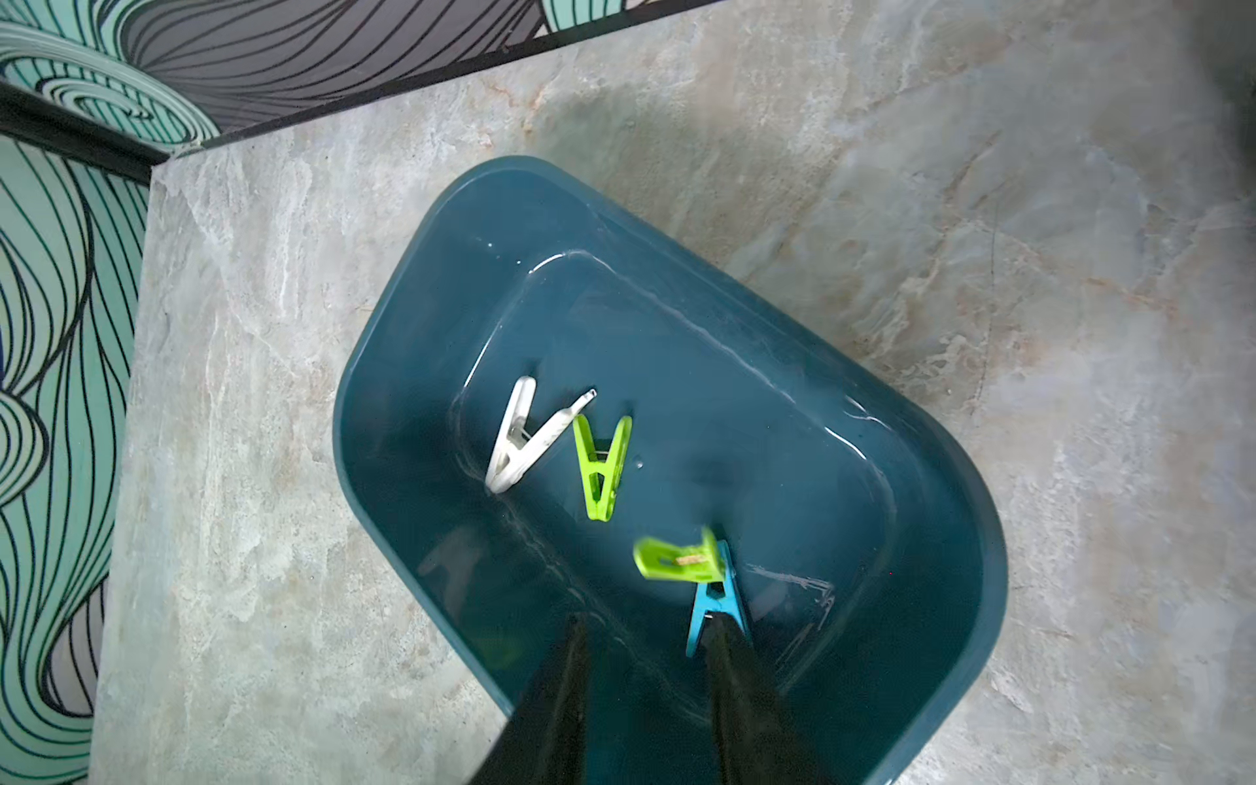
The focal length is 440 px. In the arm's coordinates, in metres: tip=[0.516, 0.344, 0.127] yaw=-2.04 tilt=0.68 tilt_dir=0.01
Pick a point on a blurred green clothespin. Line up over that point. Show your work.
Blurred green clothespin: pixel (672, 560)
Going straight down, the gripper lands at: (719, 543)
Offset right in the image: about -0.021 m
Offset up in the image: about -0.010 m
Image right, in the arm's axes = (cos(yaw), sin(yaw)) = (cos(-2.04), sin(-2.04)) = (-0.452, -0.892)
Image up, in the arm's axes = (-sin(yaw), cos(yaw)) = (0.892, -0.452)
Move = offset right * image right + offset up * image up = -0.021 * (-0.452, -0.892) + (-0.010) * (0.892, -0.452) = (0.001, 0.023) m
Target = tip + move = (0.516, 0.344) + (0.001, 0.023) = (0.517, 0.367) m
Length of the move = sqrt(0.001^2 + 0.023^2) = 0.023 m
Already lined up (within 0.02 m)? 0.023 >= 0.02, so no
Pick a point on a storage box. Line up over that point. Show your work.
Storage box: pixel (420, 306)
Going straight down, the gripper lands at: (719, 543)
Offset right in the image: about -0.144 m
Offset up in the image: about 0.104 m
Image right, in the arm's axes = (cos(yaw), sin(yaw)) = (cos(-2.04), sin(-2.04)) = (-0.452, -0.892)
Image up, in the arm's axes = (-sin(yaw), cos(yaw)) = (0.892, -0.452)
Move = offset right * image right + offset up * image up = -0.144 * (-0.452, -0.892) + 0.104 * (0.892, -0.452) = (0.158, 0.081) m
Target = tip + move = (0.516, 0.344) + (0.158, 0.081) = (0.674, 0.425) m
Length of the move = sqrt(0.158^2 + 0.081^2) = 0.178 m
Already lined up (within 0.02 m)? 0.178 >= 0.02, so no
